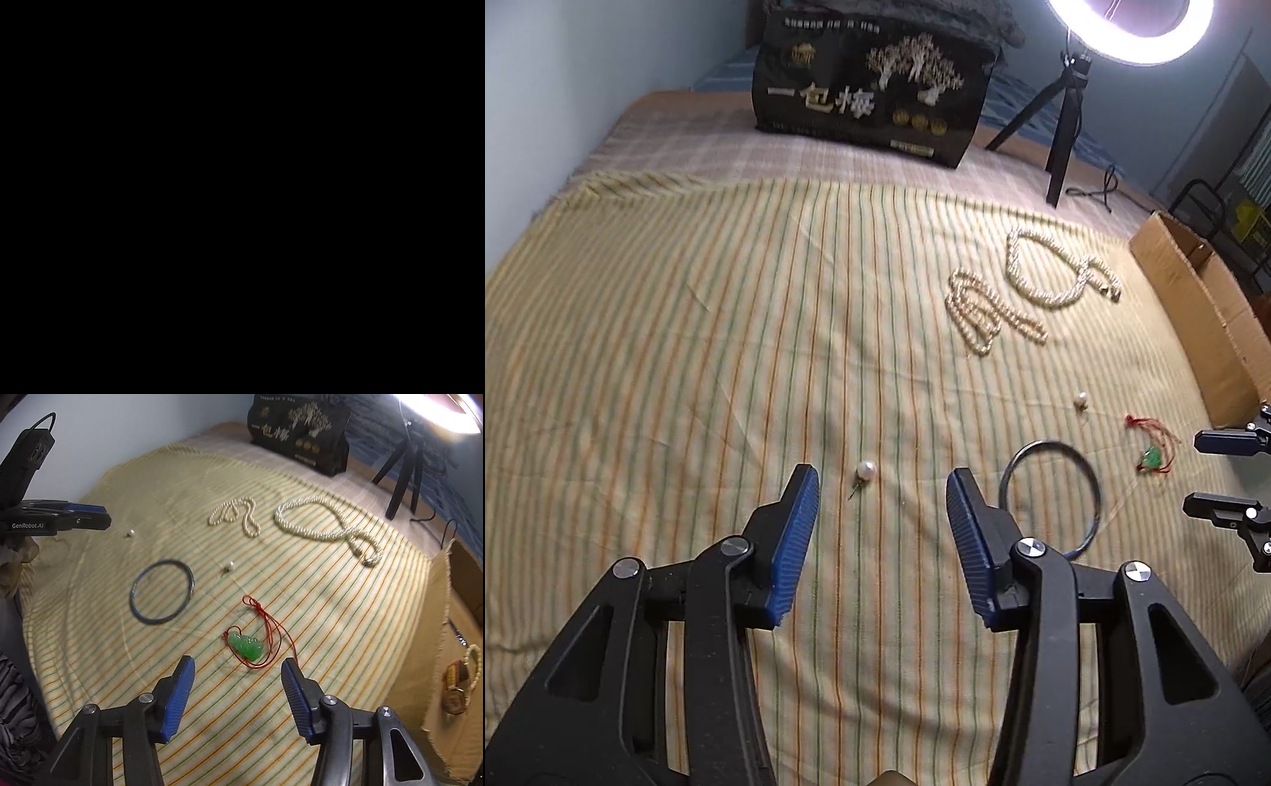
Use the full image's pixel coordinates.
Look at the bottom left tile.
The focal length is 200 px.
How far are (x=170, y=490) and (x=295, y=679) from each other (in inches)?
12.28

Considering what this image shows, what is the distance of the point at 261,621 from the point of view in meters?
0.165

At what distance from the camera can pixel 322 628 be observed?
0.160m

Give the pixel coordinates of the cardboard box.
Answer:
(457, 641)

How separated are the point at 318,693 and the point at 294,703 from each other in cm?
1.2

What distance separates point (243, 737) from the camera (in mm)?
118

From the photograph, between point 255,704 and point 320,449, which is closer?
point 255,704

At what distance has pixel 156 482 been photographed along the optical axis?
299mm

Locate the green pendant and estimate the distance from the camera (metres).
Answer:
[246,645], 0.153 metres

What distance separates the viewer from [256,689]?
0.449 feet

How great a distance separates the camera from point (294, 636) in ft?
0.517

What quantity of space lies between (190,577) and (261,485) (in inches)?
7.27

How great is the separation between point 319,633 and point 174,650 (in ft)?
0.402

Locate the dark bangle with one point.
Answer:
(162, 592)

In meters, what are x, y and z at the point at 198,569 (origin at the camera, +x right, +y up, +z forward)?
(-0.042, 0.020, 0.196)

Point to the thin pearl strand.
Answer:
(235, 514)

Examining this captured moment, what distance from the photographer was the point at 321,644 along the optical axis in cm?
15.2

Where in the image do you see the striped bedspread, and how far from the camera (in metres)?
(317, 609), 0.169 metres

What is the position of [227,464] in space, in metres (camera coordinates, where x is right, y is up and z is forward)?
(-0.025, 0.233, 0.317)

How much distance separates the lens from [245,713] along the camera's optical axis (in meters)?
0.128

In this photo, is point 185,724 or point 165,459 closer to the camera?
point 185,724
